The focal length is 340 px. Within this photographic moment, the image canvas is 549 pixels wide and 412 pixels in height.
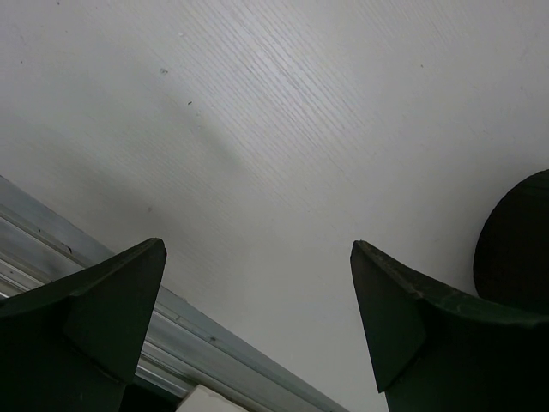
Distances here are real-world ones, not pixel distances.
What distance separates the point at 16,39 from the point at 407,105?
301 millimetres

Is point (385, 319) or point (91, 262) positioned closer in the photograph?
point (385, 319)

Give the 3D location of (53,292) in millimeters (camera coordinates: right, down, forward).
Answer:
(-55, 21, 86)

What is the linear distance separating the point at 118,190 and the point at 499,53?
1.167 feet

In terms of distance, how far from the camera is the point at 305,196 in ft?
0.976

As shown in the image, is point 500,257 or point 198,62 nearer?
point 198,62

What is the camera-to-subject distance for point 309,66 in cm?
26.9

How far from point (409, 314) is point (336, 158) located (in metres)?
0.220

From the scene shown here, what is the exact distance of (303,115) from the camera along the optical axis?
0.278m

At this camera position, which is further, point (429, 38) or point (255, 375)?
point (255, 375)

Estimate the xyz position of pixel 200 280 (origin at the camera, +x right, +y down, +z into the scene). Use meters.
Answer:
(-0.059, 0.062, 0.293)

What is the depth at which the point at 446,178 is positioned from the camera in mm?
328

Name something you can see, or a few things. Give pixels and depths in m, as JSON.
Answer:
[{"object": "bin wall", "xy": [519, 249], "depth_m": 0.308}]

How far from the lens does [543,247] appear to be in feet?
0.948

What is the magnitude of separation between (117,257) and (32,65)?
188 millimetres

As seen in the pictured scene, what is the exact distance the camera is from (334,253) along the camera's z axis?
31.9 cm

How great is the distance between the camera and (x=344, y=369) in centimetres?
36.0

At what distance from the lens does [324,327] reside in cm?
33.9
